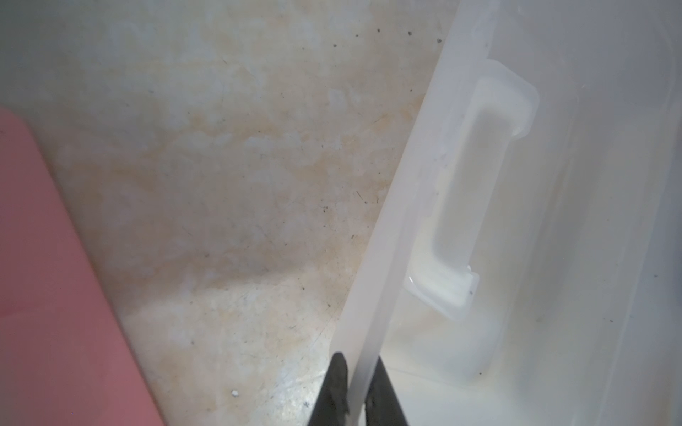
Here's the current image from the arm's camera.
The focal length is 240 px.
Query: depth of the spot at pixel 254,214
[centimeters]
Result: About 14.6 centimeters
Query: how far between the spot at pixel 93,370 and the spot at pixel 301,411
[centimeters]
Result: About 11.8 centimeters
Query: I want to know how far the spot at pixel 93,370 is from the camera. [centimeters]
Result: About 12.9 centimeters
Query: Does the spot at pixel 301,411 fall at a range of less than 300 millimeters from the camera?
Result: Yes
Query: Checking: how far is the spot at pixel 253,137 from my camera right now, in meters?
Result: About 0.146 meters
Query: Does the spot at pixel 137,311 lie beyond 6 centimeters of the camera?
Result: Yes
